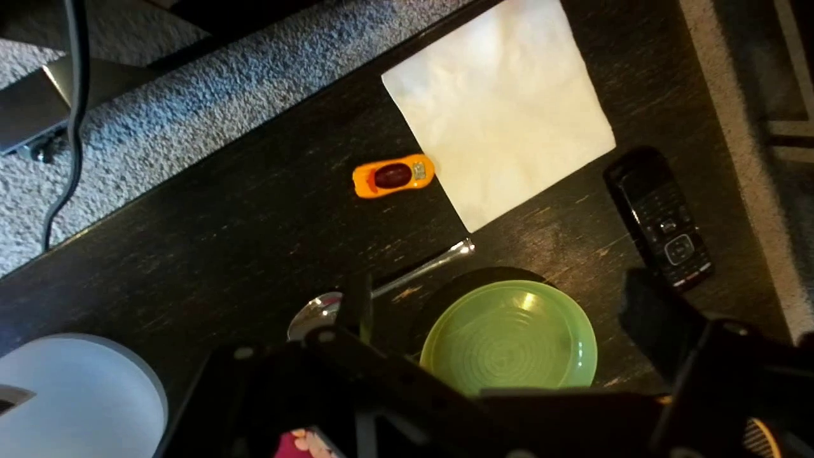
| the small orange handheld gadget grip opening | 2.8 centimetres |
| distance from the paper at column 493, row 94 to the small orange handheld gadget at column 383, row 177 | 12.4 centimetres |
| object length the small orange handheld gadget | 7.3 centimetres |
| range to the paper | 41.9 centimetres |
